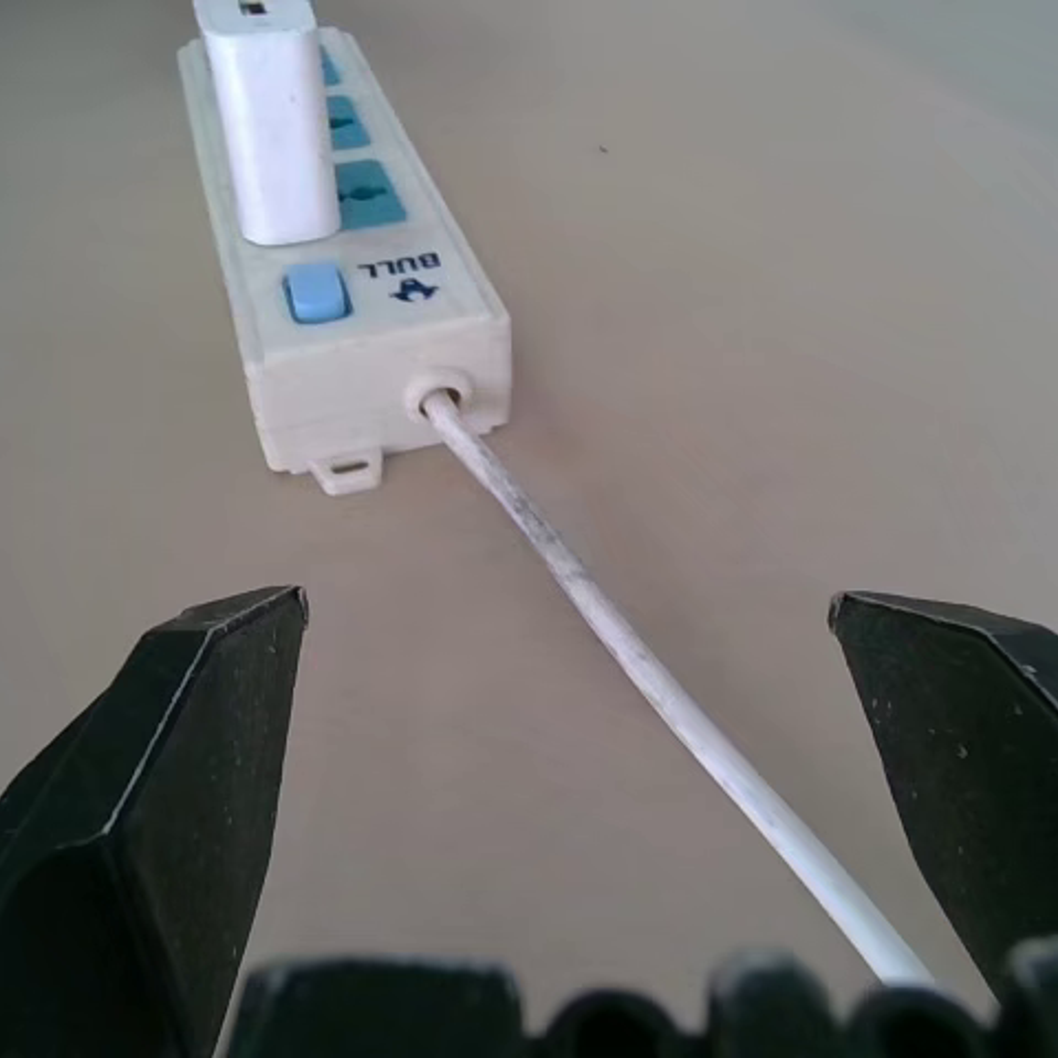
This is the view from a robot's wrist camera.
the blue switch est. width (meters): 0.014
the white charger distance from lens (meters): 0.186
the blue switch camera distance (meters): 0.193
depth to the power strip (meters): 0.190
